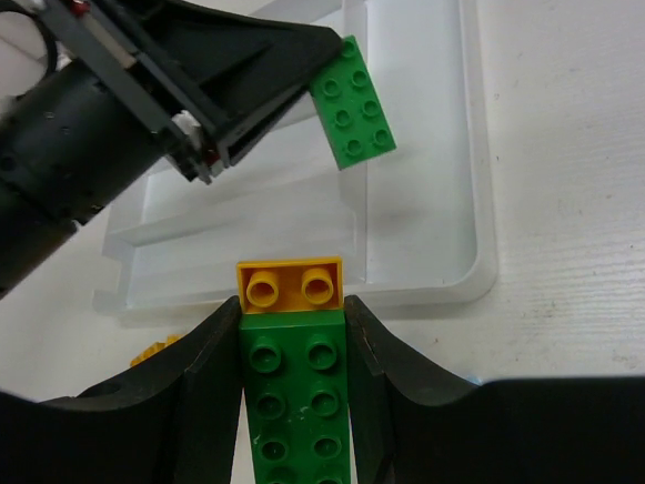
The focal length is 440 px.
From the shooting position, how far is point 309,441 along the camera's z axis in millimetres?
127

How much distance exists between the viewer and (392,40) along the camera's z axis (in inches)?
13.38

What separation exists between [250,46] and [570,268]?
0.196 m

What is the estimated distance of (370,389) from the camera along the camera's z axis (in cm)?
7.7

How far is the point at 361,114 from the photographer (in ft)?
0.734

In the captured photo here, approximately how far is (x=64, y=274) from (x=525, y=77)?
506mm

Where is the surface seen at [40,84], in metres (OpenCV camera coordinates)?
(-0.119, -0.066, 0.181)

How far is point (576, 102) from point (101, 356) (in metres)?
0.442

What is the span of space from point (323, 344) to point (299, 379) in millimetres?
13

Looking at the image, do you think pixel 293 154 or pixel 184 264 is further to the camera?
pixel 184 264

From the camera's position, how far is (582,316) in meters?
0.222

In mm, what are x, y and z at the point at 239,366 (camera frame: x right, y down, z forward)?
(-23, 34, 120)

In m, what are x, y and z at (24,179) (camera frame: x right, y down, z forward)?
(-0.120, -0.025, 0.173)

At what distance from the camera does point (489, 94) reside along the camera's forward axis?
28.4 centimetres

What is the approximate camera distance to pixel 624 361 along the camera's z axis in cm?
20.8

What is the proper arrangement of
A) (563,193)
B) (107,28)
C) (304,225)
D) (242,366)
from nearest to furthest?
(242,366) → (107,28) → (563,193) → (304,225)

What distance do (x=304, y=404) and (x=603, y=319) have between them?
0.171 m

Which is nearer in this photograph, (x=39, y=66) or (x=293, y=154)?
(x=293, y=154)

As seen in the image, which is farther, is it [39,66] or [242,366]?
[39,66]

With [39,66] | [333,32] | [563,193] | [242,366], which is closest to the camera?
[242,366]

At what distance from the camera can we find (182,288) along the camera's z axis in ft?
1.259

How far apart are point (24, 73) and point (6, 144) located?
31.30 inches

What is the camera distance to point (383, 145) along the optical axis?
22.6 cm
